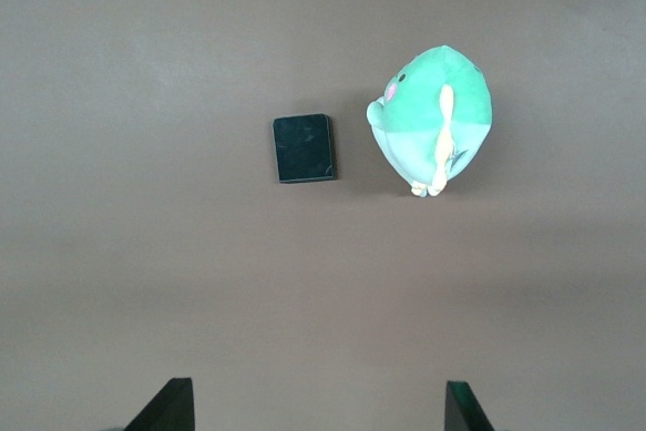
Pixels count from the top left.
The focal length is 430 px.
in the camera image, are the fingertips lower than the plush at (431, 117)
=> Yes.
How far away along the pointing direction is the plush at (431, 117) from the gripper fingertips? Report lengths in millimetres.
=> Roughly 231 millimetres.
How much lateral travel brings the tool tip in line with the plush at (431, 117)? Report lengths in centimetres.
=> Best guess: 8.3 centimetres to the right.
